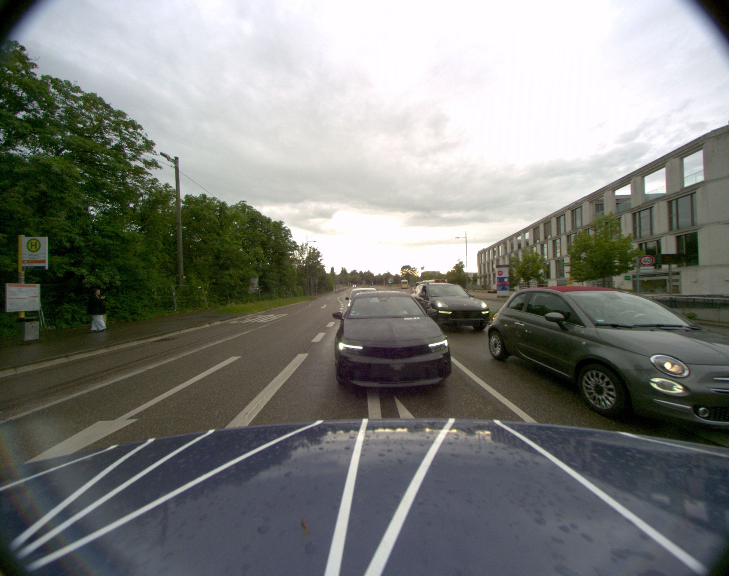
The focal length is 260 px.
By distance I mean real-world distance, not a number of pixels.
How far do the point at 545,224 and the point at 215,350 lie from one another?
61.6m

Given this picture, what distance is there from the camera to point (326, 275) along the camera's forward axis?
74.5 meters

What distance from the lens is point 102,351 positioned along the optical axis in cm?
754

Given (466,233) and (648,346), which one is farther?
(466,233)

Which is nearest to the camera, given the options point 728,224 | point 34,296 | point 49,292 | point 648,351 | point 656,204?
point 648,351

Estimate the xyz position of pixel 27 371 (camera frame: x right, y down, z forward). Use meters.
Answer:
(-7.75, 1.86, 5.87)

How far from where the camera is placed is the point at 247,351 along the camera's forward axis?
24.2ft

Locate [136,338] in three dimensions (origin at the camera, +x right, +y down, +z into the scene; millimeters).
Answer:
(-8428, 1741, 9405)

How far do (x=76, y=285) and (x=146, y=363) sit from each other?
30.4ft

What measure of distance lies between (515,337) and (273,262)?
3838 cm

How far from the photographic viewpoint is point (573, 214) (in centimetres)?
4312

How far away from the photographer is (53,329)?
1048 cm

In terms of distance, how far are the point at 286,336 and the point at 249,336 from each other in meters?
1.77

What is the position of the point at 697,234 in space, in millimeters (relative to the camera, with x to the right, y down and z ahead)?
(32231, -5515, 24916)

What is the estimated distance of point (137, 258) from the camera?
1375cm

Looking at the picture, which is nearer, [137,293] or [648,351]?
[648,351]

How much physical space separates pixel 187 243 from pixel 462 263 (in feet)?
138

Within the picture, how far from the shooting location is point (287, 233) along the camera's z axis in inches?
1549

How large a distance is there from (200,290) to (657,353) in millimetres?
25271

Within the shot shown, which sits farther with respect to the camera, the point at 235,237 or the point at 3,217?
the point at 235,237

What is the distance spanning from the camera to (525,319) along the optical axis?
4.41m

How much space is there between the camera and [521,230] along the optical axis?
6155cm

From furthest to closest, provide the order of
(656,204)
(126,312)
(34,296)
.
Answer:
1. (656,204)
2. (126,312)
3. (34,296)
